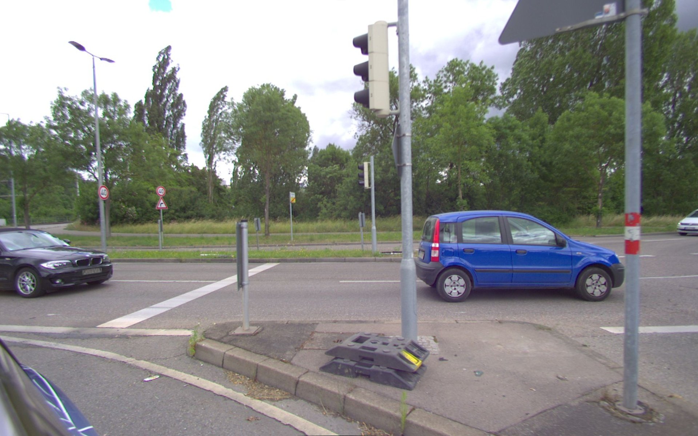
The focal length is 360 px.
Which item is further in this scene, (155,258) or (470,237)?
(155,258)

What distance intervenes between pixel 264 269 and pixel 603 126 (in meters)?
24.8

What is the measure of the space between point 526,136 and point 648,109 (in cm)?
3256

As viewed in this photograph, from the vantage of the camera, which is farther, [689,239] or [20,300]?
[689,239]

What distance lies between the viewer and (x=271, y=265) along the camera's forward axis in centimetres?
1202

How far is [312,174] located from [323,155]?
14.2 ft

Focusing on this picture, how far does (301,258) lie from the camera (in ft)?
41.0

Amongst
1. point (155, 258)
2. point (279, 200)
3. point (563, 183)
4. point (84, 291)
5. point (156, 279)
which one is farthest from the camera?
point (279, 200)

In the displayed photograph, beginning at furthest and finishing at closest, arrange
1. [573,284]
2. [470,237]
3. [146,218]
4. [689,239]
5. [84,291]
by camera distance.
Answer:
[146,218], [689,239], [84,291], [470,237], [573,284]

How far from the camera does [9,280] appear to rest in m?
7.36

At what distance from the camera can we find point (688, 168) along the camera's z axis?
42.8m

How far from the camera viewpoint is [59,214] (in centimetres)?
7255

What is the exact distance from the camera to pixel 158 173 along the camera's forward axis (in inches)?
975

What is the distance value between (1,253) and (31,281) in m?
1.01

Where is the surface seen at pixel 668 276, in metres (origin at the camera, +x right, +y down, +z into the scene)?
(7.54, 1.35, 8.43)

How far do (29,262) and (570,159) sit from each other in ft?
91.7

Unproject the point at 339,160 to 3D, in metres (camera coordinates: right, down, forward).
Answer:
(-0.63, -7.34, 48.93)

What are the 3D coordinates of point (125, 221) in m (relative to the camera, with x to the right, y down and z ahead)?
(-22.43, 0.47, 37.39)

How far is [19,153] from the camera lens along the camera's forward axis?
1072 inches

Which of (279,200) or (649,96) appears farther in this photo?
(279,200)

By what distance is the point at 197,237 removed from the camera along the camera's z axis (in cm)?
2560

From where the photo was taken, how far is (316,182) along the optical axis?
4775 cm

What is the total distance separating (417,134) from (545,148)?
28832 millimetres
